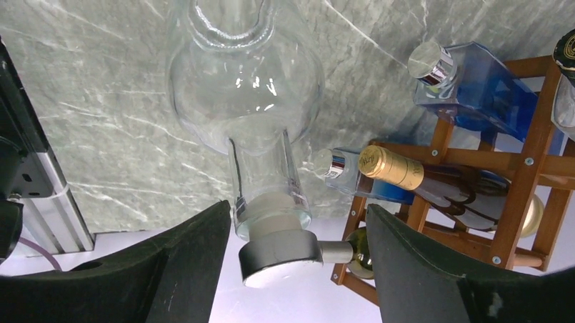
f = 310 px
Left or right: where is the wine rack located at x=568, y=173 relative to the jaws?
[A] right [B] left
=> [A] right
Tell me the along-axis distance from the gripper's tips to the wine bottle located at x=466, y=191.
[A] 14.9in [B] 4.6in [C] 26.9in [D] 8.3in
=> [B] 4.6in
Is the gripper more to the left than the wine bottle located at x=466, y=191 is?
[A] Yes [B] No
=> [A] Yes
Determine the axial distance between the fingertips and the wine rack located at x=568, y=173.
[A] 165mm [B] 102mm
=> [B] 102mm
